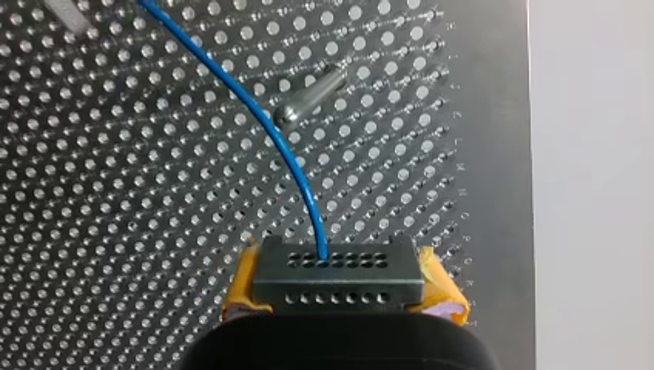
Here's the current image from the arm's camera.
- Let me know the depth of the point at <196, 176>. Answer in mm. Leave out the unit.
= 385
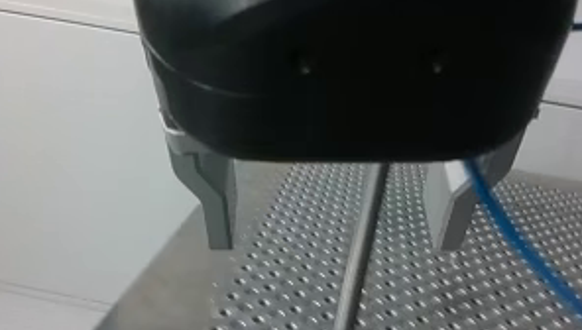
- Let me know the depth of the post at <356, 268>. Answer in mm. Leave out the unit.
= 311
